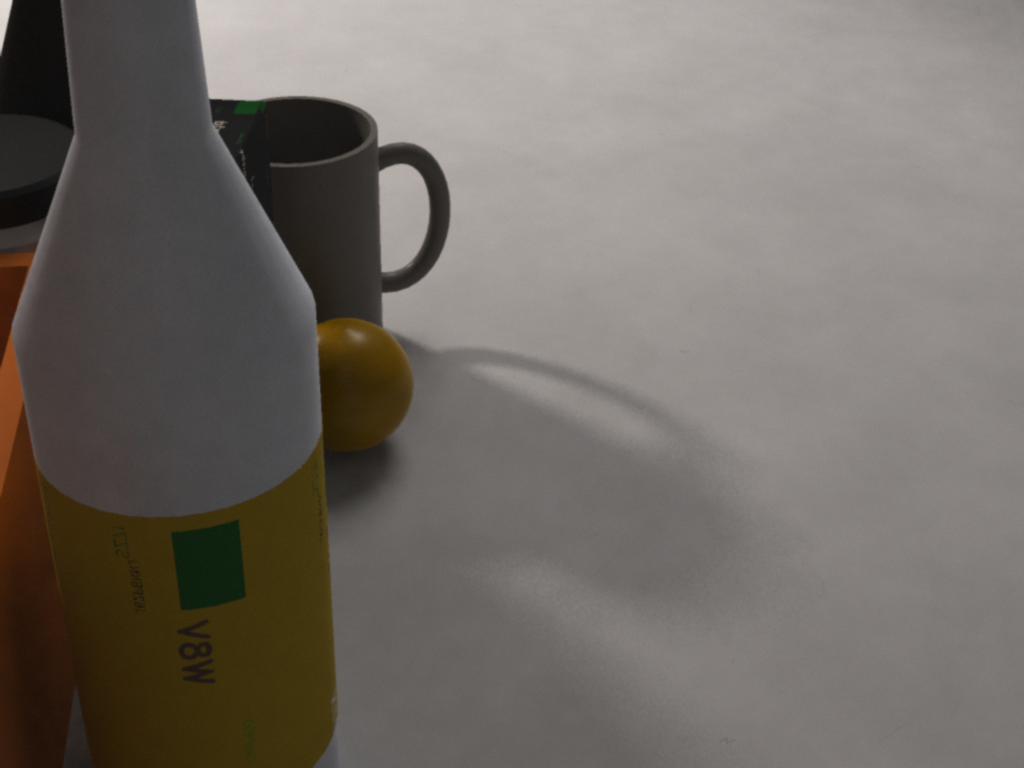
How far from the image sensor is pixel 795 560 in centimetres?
60.0

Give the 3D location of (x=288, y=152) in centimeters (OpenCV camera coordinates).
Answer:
(-10.3, -10.7, 70.1)

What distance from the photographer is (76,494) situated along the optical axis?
380 mm

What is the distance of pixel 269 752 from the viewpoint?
434mm

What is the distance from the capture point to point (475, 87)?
3.224 feet

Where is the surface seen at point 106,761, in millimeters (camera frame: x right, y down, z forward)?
(-118, 110, 440)

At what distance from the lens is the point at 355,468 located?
0.64 meters

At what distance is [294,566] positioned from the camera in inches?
16.06

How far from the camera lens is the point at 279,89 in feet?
3.19

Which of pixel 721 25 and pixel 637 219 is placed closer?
pixel 637 219

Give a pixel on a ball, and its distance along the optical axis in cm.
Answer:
(361, 384), 61.7 cm

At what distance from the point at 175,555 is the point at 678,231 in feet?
1.62

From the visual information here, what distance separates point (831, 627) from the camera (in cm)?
56.9

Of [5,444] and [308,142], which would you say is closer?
[5,444]

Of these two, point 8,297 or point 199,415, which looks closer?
point 199,415

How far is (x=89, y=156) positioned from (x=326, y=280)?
1.031ft

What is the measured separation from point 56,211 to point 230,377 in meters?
0.06

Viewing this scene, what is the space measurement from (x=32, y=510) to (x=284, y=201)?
0.21 meters
